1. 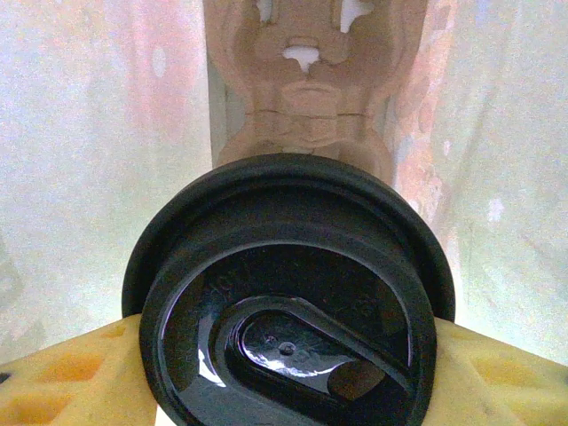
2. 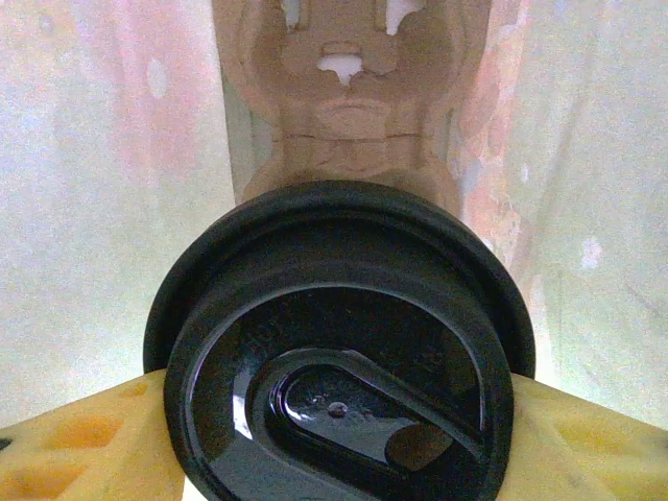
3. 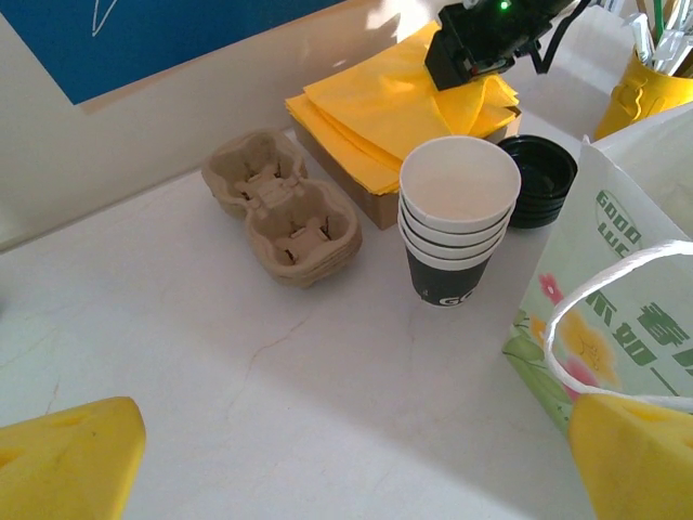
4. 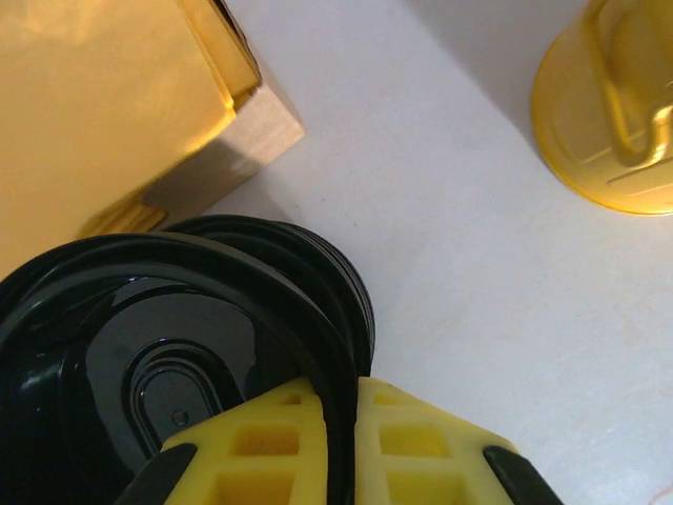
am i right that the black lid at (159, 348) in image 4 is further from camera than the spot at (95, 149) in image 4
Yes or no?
No.

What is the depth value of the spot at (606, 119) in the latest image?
Approximately 4.4 inches.

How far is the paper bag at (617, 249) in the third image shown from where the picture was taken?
Approximately 7.5 inches.

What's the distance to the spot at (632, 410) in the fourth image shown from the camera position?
Approximately 6.6 inches.

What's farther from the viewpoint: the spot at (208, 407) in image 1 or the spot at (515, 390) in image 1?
The spot at (208, 407) in image 1.

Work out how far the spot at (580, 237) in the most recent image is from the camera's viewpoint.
Approximately 6.7 inches.

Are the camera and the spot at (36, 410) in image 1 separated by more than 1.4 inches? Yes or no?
Yes.

